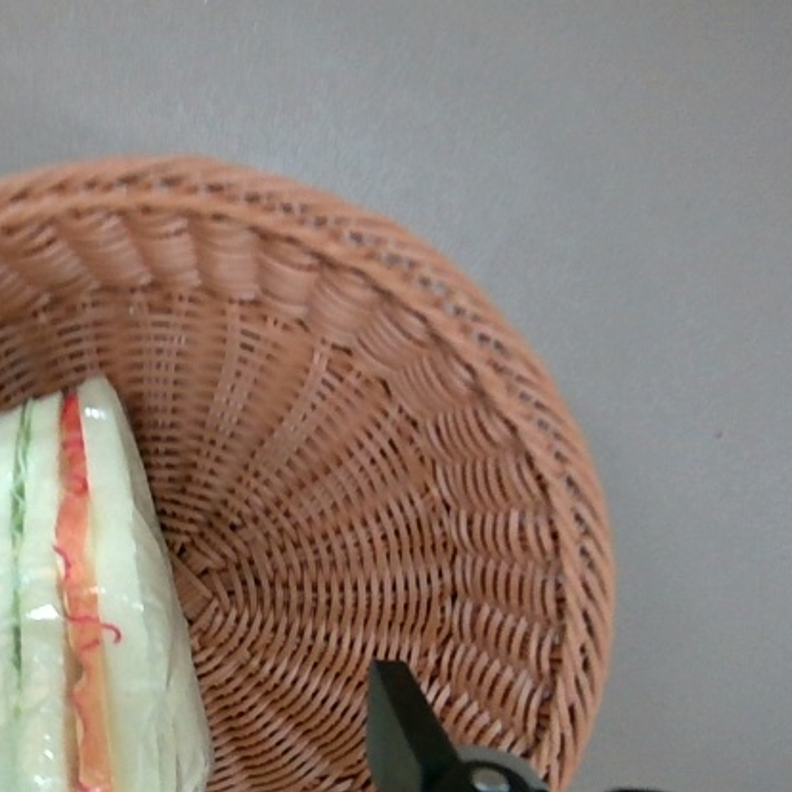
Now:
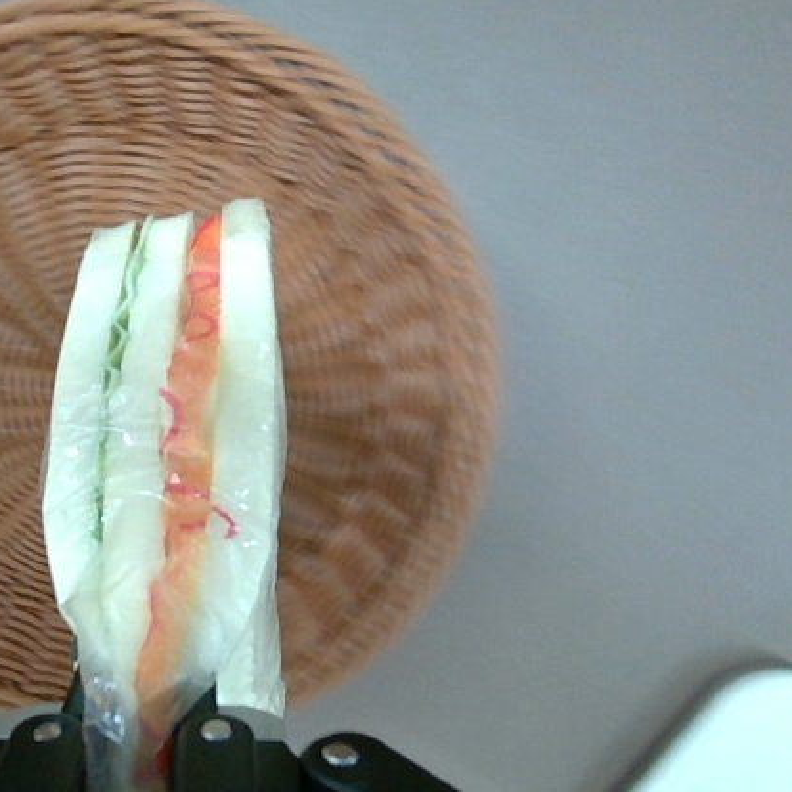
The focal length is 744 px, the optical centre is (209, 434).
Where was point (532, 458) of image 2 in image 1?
[616, 625]
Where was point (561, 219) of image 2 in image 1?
[636, 368]
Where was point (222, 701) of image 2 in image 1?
moved
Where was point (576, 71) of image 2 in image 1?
[645, 212]
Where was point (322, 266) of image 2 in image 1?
[379, 438]
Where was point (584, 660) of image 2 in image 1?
out of view
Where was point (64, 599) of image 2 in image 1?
moved
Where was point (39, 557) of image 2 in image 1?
hidden
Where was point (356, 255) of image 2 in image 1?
[420, 426]
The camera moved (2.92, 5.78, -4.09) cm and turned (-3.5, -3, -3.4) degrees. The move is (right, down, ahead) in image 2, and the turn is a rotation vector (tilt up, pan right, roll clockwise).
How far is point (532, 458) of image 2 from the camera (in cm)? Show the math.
Same point in image 1: (616, 625)
Lens distortion: small
Corrected for the turn = (616, 625) rotated by (3.5, 3, 3.4) degrees = (650, 607)
Disparity in y = 607 - 458 = 149 px
Pixels from centre = 607 - 434 = 173 px
Depth = (focal length · move down - pixels from centre · move ahead) / disparity = (744 · 5.78 - 173 · (-4.09)) / 149 = (4300.32 - (-707.57)) / 149 = 5007.89 / 149 = 33.6 cm
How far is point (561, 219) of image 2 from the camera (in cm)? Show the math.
Same point in image 1: (636, 368)
Lens distortion: small
Corrected for the turn = (636, 368) rotated by (3.5, 3, 3.4) degrees = (697, 347)
Disparity in x = 697 - 561 = 136 px
Pixels from centre = 697 - 209 = 488 px
Depth = (focal length · move right - pixels from centre · move ahead) / disparity = (744 · 2.92 - 488 · (-4.09)) / 136 = (2172.48 - (-1995.92)) / 136 = 4168.4 / 136 = 30.6 cm
